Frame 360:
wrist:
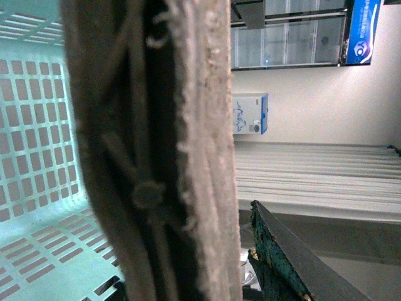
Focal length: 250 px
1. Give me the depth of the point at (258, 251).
Around 91 millimeters.
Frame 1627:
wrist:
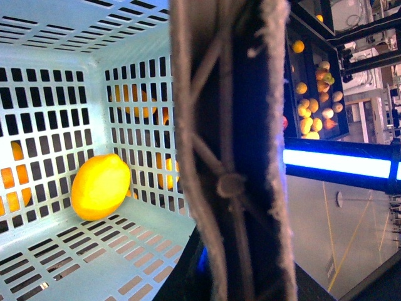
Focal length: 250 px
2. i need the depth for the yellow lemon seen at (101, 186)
Around 297 millimeters.
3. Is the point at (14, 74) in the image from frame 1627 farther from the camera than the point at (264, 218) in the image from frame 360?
Yes.
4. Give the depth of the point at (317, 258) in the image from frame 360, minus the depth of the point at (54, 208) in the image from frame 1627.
-228 millimeters.
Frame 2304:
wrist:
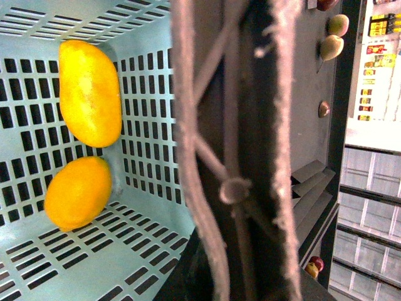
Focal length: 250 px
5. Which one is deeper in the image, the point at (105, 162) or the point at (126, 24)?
The point at (105, 162).
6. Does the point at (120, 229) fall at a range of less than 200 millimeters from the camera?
No.
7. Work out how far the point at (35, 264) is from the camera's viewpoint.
Around 248 millimeters.
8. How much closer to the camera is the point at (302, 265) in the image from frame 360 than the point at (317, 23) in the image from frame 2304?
811 millimeters.
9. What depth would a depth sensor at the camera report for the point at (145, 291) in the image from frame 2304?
Around 227 millimeters.
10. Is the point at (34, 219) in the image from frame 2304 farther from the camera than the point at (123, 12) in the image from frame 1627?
Yes.
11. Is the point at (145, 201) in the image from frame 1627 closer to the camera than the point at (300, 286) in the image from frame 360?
No.
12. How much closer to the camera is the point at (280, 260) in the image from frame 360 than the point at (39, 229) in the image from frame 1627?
214 millimeters.
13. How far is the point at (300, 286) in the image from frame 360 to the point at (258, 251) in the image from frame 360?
Around 30 millimeters.
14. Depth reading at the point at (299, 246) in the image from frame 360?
Around 73 millimeters.
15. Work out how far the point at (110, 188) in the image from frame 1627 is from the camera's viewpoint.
Around 304 millimeters.
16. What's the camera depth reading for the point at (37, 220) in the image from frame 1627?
Around 284 millimeters.
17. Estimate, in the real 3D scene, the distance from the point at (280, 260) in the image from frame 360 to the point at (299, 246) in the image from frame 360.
Around 7 millimeters.
